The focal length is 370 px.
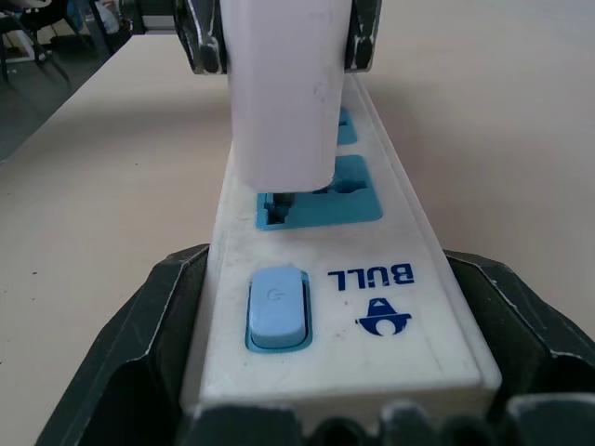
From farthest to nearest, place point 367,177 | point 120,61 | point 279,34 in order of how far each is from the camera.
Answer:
point 120,61
point 367,177
point 279,34

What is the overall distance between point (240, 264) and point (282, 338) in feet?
0.071

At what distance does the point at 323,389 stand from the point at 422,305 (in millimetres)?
25

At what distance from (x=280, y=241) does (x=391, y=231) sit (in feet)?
0.085

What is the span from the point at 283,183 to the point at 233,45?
2.8 centimetres

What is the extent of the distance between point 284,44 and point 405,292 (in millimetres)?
51

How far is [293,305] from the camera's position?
0.232ft

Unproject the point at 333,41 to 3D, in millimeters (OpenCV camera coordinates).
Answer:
(7, -31, 63)

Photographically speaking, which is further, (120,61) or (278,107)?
(120,61)

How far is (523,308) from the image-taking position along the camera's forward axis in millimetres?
65

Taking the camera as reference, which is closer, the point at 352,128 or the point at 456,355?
the point at 456,355

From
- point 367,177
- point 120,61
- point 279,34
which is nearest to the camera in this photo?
point 279,34

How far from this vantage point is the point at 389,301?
0.071m

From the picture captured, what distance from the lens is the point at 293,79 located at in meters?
0.064

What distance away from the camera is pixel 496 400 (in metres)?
0.064

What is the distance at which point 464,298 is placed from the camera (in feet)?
0.242

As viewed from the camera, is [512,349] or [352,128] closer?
[512,349]

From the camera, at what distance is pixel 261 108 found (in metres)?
0.066

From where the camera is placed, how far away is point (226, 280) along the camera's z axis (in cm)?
7.9

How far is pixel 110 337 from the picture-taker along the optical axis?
0.063 m

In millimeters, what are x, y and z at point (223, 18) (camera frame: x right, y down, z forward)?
(-12, -35, 62)

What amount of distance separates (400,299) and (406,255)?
1.2 cm

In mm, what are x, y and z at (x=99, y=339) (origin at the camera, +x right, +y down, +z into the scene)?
(-34, 20, 63)
